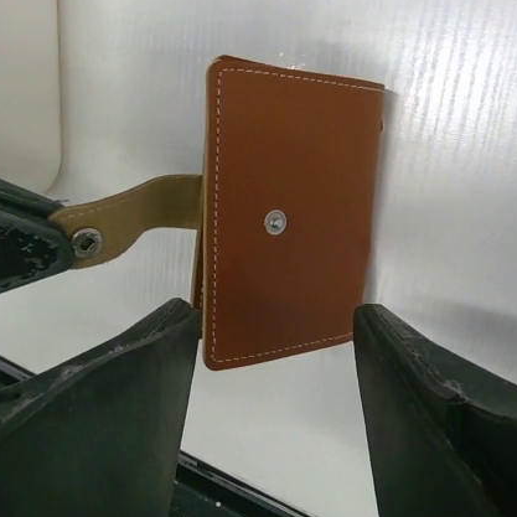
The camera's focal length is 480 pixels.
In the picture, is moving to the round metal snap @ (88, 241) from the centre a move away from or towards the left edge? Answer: towards
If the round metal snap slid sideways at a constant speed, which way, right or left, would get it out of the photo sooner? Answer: left
